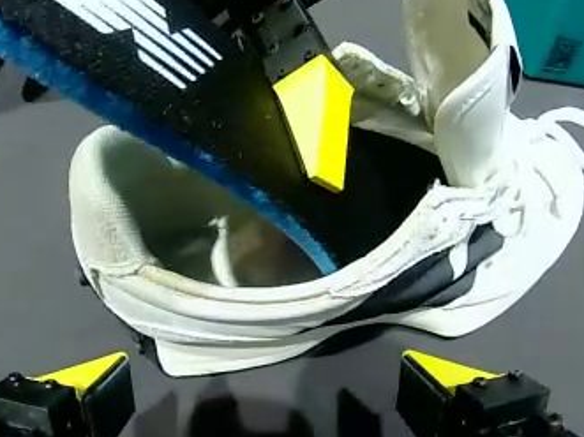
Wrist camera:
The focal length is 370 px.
distance from camera to the spot at (445, 231)? -> The spot at (445, 231) appears at a camera distance of 4.5 in.
Which is nearer in depth, the spot at (542, 29) or the spot at (489, 168)? -> Between the spot at (542, 29) and the spot at (489, 168), the one more in the foreground is the spot at (489, 168).
Compute the depth of the spot at (540, 321) in camera coordinates. -> The distance between the lens and the spot at (540, 321) is 7.6 in.
What's the z-distance of the spot at (461, 277) from the camera? -> The spot at (461, 277) lies at roughly 6.0 in from the camera.
Give me the difference in range between the spot at (507, 363) and the spot at (242, 314), the first being farther. -> How much farther the spot at (507, 363) is than the spot at (242, 314) from the camera: 2.5 in.
